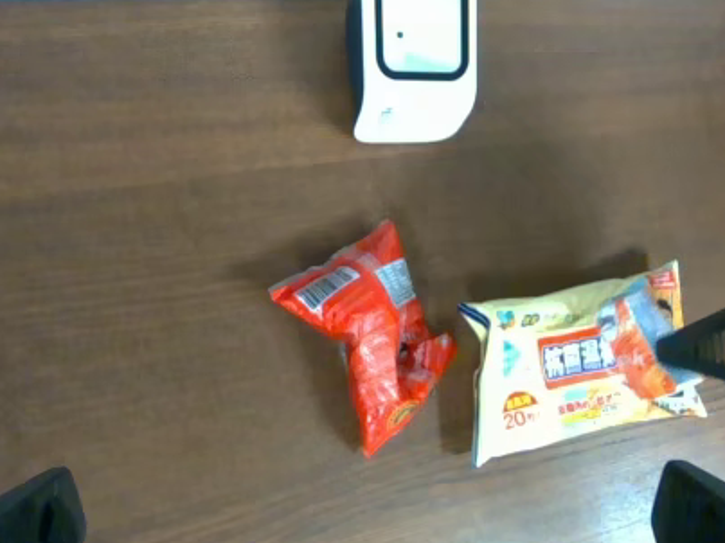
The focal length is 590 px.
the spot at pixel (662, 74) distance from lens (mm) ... 589
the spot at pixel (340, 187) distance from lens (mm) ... 476
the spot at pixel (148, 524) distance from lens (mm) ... 394
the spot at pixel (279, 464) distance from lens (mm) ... 423
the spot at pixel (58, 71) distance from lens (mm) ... 436
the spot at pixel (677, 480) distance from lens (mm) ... 88
